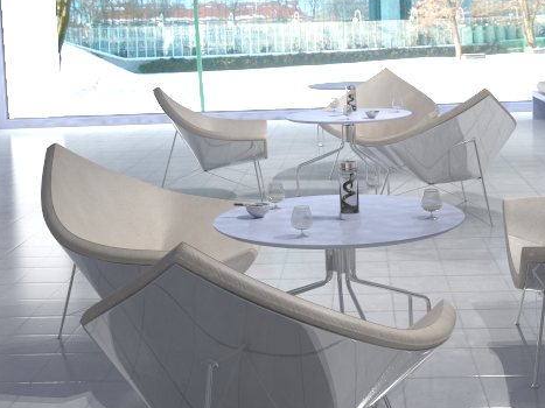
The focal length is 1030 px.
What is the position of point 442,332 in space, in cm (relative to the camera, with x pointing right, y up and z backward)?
(39, -29, -241)

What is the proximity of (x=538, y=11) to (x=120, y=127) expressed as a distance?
17.8 feet

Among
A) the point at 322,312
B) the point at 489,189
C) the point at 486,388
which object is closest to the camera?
the point at 322,312

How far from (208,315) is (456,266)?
2889mm

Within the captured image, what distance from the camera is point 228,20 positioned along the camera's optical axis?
43.2 feet

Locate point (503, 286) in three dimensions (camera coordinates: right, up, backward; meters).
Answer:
(1.00, -0.35, -4.50)

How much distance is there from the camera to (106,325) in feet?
7.69

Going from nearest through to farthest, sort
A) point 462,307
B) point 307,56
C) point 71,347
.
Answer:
1. point 71,347
2. point 462,307
3. point 307,56

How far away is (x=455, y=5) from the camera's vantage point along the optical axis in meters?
12.9

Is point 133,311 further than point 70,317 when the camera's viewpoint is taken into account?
No

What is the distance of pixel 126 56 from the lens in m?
13.4

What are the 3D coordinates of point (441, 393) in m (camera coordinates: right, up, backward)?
(0.53, -0.59, -3.31)

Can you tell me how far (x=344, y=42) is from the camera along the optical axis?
13.1 metres

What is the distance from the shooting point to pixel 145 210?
409 cm

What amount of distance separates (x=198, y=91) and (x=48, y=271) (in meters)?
8.46

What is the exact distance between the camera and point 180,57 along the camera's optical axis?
13.3m

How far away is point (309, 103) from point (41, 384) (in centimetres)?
1000

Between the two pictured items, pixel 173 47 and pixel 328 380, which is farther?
pixel 173 47

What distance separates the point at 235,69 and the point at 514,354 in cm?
1000

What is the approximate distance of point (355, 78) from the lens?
13180mm

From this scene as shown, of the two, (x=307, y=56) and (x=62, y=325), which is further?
(x=307, y=56)

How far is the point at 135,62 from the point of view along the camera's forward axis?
1337 centimetres

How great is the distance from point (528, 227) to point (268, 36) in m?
9.62
